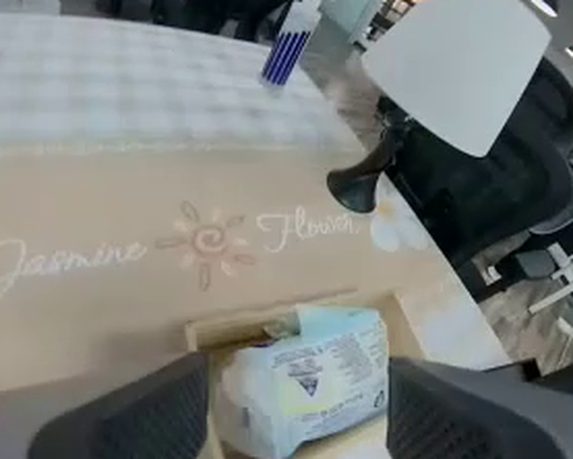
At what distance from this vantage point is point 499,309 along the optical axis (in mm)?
1808

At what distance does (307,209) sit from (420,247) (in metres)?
0.220

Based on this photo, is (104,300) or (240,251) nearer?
(104,300)

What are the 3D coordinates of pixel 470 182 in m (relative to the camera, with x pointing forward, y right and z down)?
(0.639, 0.417, -0.102)

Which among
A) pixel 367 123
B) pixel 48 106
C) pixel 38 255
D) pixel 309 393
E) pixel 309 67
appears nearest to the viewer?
pixel 309 393

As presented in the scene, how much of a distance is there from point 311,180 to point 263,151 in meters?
0.090

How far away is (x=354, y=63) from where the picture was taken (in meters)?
3.739

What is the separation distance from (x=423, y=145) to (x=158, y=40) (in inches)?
27.02

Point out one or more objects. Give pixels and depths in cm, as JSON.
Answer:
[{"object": "wooden holder", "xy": [216, 449], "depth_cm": 16.8}]

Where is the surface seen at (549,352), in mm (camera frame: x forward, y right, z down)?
(1773, 1875, 918)

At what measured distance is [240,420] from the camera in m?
0.199

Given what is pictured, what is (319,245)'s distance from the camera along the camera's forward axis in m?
0.421

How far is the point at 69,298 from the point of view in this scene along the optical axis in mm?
252

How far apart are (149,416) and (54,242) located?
286mm

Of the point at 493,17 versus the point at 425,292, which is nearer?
the point at 493,17

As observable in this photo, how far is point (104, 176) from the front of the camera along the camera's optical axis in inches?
13.44

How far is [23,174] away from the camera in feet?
0.963

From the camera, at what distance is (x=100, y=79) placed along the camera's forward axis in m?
0.435
